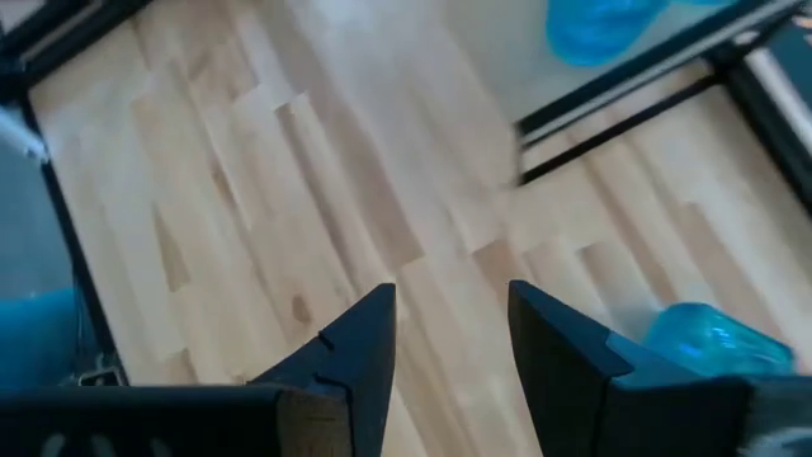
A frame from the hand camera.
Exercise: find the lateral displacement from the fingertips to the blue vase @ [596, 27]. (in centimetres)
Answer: 8.3 cm right.
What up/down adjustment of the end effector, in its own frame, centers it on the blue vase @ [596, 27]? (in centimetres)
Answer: 7.9 cm up.
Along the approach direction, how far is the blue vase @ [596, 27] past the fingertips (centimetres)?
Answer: Approximately 13.7 cm.
